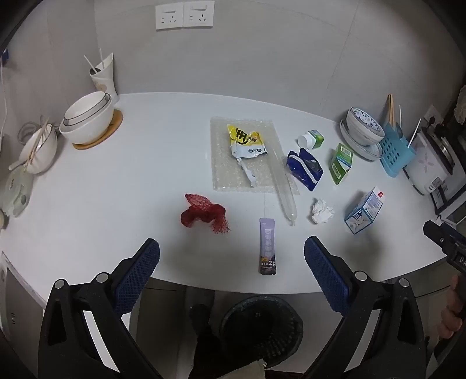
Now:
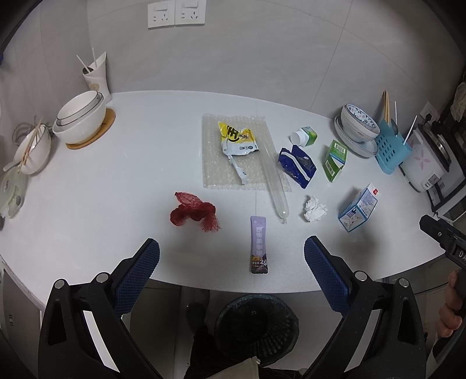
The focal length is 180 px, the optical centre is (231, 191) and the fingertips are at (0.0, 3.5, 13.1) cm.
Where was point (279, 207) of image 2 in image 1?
[287, 209]
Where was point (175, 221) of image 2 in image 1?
[186, 223]
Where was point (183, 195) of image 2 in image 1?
[193, 197]
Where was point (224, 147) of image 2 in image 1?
[234, 149]
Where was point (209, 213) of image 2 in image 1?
[219, 215]
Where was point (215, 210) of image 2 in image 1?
[225, 212]
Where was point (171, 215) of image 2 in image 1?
[182, 216]
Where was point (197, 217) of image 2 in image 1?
[207, 219]
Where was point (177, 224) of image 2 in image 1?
[187, 225]
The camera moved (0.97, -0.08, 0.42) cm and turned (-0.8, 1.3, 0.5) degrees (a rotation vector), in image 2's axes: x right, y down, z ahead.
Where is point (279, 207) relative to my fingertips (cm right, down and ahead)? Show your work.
Match in image 1: (287, 209)
Lens distortion: small
With the camera's turn undone = (287, 209) rotated by (0.8, -1.3, -0.5) degrees = (283, 206)
Parallax in x = 283 − 279 = 4 px, too small to triangulate
Depth ≈ 33.5 cm
Right of the camera ≈ 9.2 cm
Down from the camera ≈ 3.0 cm
Offset = (right, down, depth) − fingertips = (9.2, 3.0, 33.5) − (0.0, 3.5, 13.1) = (9.2, -0.5, 20.4) cm
Between the fingers? no
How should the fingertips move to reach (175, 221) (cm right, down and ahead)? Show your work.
Match in image 1: (186, 223)
Lens distortion: small
With the camera's turn undone = (186, 223) rotated by (0.8, -1.3, -0.5) degrees = (182, 221)
Parallax in x = 182 − 175 = 7 px, too small to triangulate
Depth ≈ 26.7 cm
Right of the camera ≈ -8.7 cm
Down from the camera ≈ 4.7 cm
Offset = (right, down, depth) − fingertips = (-8.7, 4.7, 26.7) − (0.0, 3.5, 13.1) = (-8.7, 1.2, 13.6) cm
Between the fingers? no
